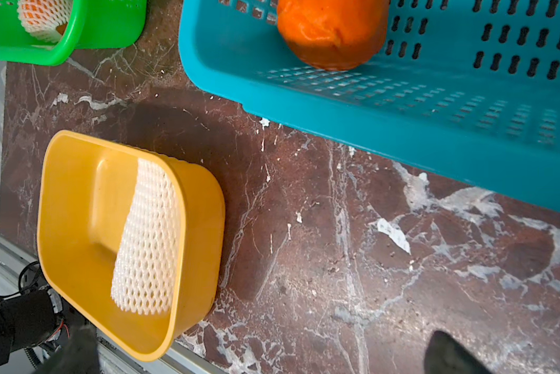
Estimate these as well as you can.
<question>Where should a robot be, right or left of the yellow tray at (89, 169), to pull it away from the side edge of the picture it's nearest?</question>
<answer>right</answer>
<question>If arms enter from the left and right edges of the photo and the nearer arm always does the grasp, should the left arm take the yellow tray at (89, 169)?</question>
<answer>yes</answer>
